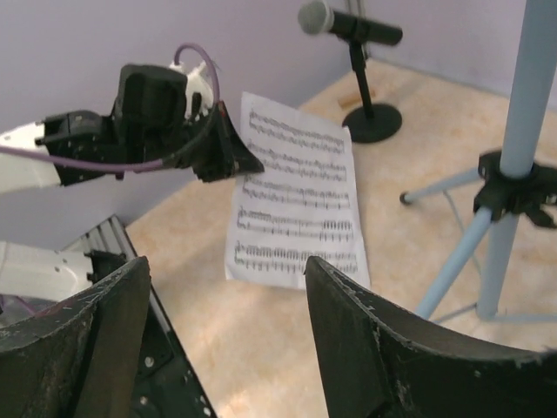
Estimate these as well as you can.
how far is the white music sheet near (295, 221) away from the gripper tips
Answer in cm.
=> 42 cm
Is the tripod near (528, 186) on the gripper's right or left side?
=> right
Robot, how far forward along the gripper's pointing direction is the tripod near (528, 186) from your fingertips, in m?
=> 0.10 m
